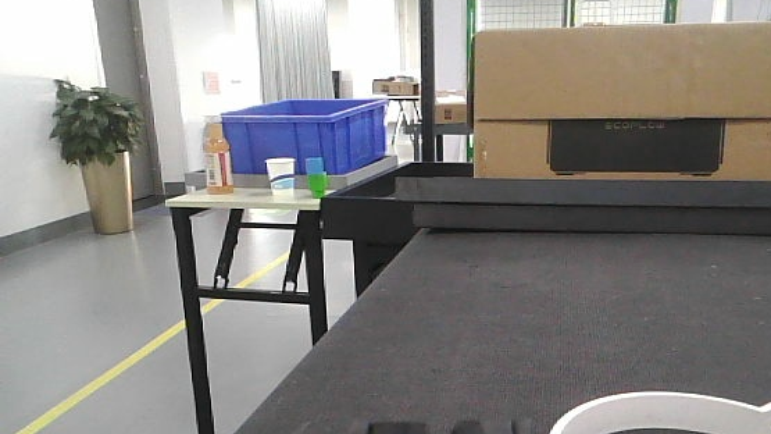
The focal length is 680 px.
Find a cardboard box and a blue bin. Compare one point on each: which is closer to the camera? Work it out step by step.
Cardboard box: pixel (671, 100), depth ≈ 104.1 cm
Blue bin: pixel (341, 131), depth ≈ 198.2 cm
Depths: 104.1 < 198.2
Closer to the camera: cardboard box
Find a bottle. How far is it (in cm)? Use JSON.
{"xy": [217, 152], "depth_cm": 179.5}
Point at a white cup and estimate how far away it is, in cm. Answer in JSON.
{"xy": [279, 169], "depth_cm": 185.2}
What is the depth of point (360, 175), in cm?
204.7
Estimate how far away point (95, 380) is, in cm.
271.3
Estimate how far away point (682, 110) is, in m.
1.041
